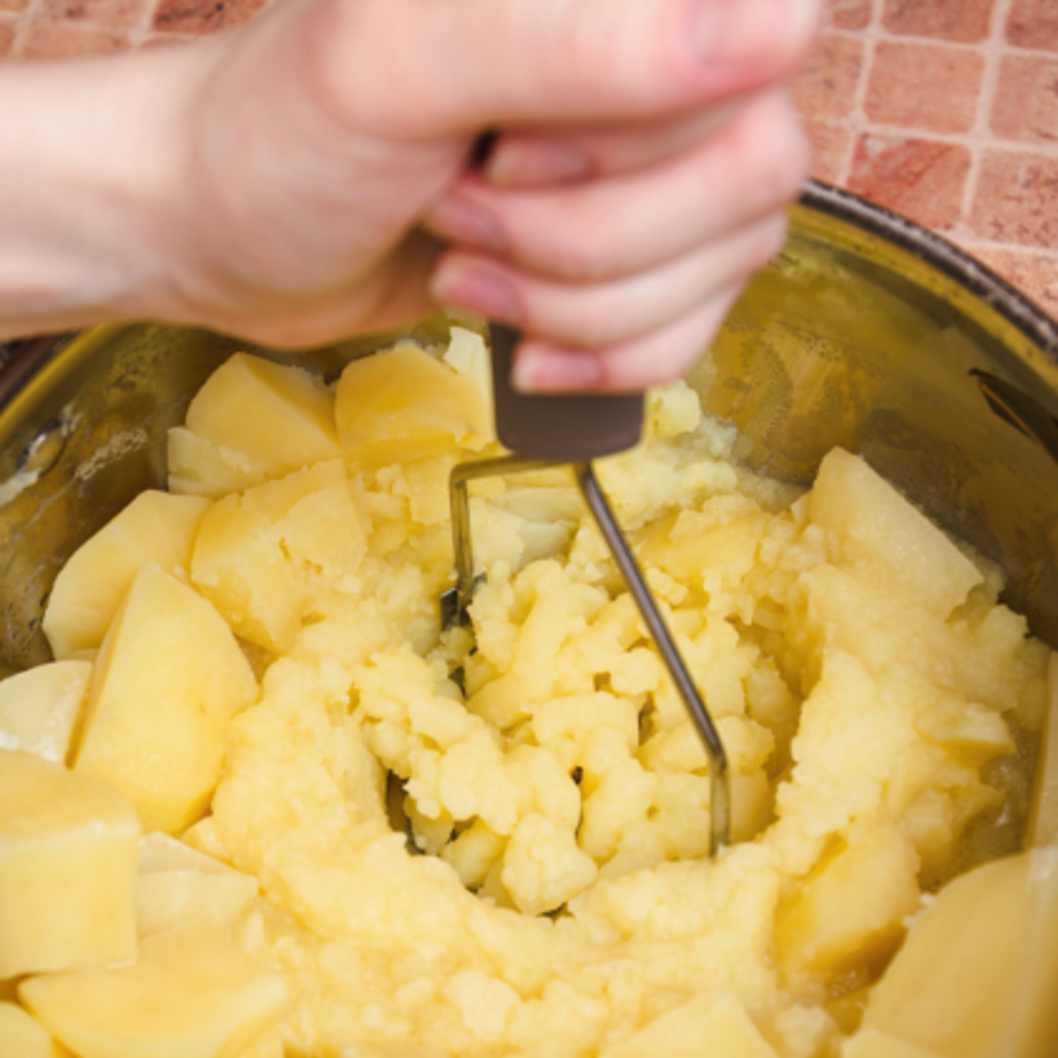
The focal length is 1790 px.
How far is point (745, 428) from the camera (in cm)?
42.6
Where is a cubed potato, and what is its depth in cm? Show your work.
Location: (164, 702)
Opposite edges: (152, 828), (174, 581)
Size in the image = sqrt((174 - 152)**2 + (828 - 581)**2) = 248 px
True size ~ 5.0 cm
Distance from the camera = focal length * true size / size in the image = 1790 * 5.0 / 248 = 36.1 cm
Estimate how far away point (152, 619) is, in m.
0.36
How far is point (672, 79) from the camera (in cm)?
23.0
